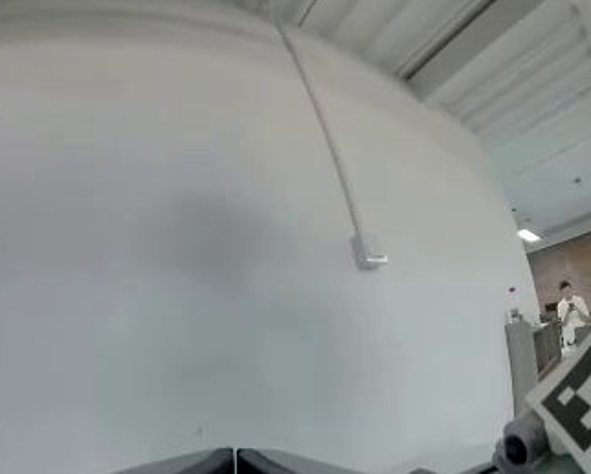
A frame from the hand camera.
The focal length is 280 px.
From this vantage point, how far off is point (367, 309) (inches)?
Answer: 27.6 inches.
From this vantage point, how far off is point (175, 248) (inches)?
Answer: 19.6 inches.
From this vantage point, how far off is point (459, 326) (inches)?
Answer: 36.8 inches.
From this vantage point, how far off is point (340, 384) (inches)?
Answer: 22.3 inches.
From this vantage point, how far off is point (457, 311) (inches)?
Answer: 37.7 inches.
